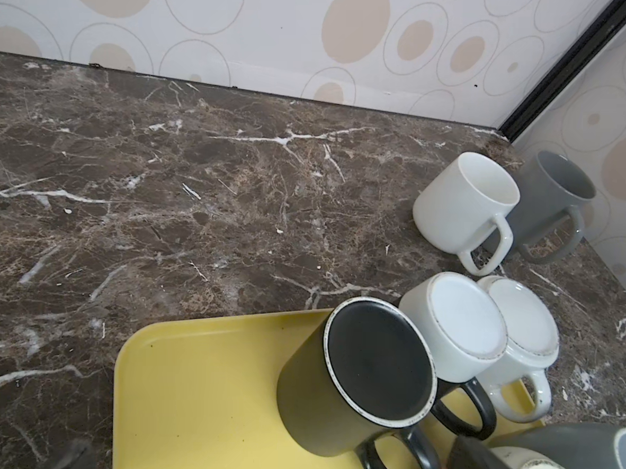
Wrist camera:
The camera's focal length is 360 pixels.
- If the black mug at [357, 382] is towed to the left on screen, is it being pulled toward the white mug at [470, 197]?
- No.
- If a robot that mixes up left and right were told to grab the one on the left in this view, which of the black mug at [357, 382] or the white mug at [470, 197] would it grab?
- The white mug.
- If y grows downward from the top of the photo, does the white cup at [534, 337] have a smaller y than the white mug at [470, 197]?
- No.
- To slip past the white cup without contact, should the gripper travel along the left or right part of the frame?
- Left.
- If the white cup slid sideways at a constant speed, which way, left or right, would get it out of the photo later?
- Left.
